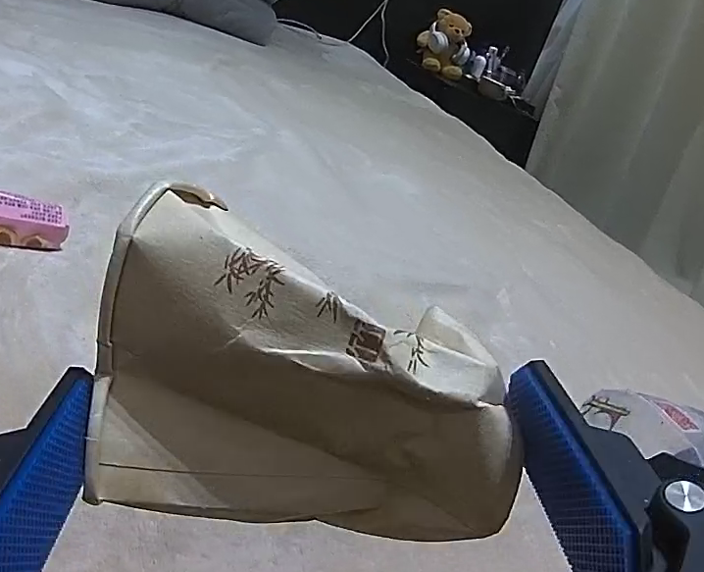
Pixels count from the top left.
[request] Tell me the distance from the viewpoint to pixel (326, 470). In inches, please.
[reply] 4.3 inches
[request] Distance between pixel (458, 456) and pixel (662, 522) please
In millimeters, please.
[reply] 43 millimeters
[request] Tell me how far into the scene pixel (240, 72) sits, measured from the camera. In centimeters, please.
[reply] 104.5 centimeters
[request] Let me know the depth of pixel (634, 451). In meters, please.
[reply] 0.089 meters
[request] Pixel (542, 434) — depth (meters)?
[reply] 0.101 meters
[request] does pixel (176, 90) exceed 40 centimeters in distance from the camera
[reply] yep
